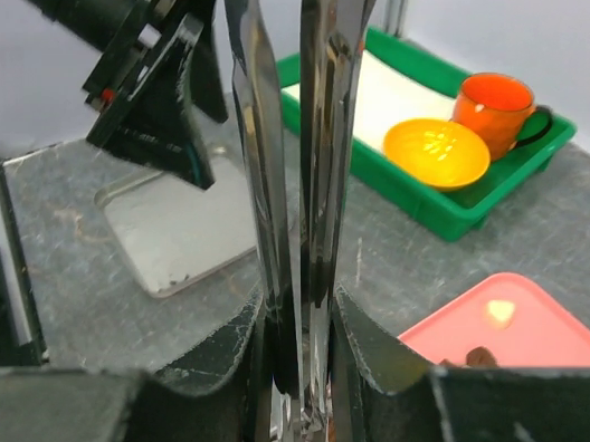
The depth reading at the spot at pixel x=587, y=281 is 46 cm.
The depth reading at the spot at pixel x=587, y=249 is 48 cm.
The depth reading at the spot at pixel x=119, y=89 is 26 cm.
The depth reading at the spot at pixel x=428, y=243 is 49 cm.
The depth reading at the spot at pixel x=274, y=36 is 74 cm.
